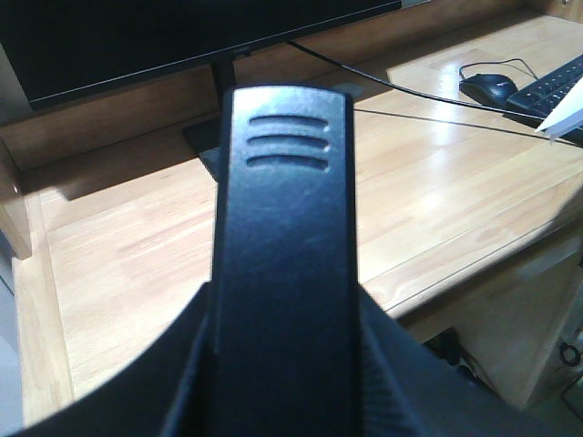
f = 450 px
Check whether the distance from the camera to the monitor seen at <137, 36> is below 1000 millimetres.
yes
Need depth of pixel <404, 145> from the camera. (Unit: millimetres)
about 670 millimetres
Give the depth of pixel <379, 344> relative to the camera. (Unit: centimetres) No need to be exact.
about 9 centimetres
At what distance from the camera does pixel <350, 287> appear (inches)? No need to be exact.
about 4 inches
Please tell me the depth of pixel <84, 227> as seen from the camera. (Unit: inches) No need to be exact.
about 23 inches
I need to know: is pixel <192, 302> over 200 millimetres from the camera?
no
